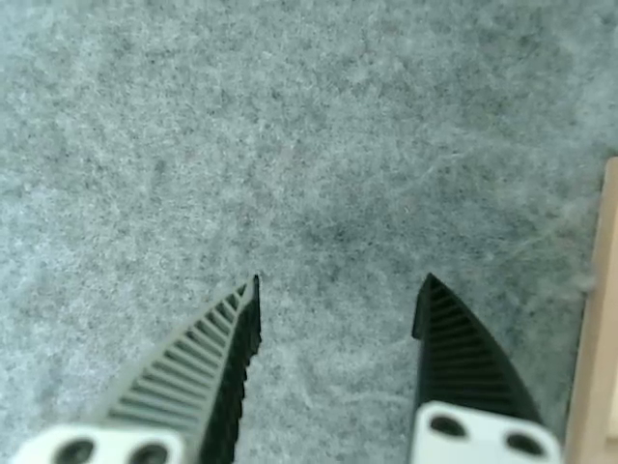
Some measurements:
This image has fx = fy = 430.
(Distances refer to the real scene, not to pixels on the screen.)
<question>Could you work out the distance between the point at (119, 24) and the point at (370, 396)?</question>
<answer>16.4 centimeters</answer>
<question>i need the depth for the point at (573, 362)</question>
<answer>16.9 centimeters</answer>
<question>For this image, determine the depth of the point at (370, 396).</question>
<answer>16.8 centimeters</answer>
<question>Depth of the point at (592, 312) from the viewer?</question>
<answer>16.8 centimeters</answer>
